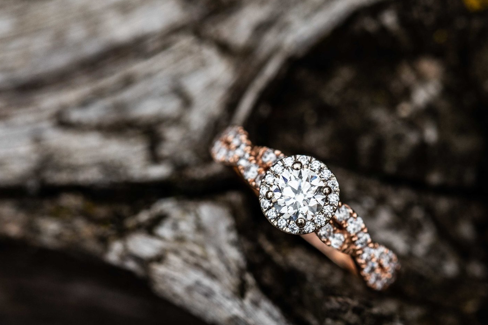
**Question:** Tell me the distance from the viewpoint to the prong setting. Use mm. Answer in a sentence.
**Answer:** It's roughly 58 mm from the lens.

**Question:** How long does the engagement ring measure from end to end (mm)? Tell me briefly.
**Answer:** Maybe 20 mm.

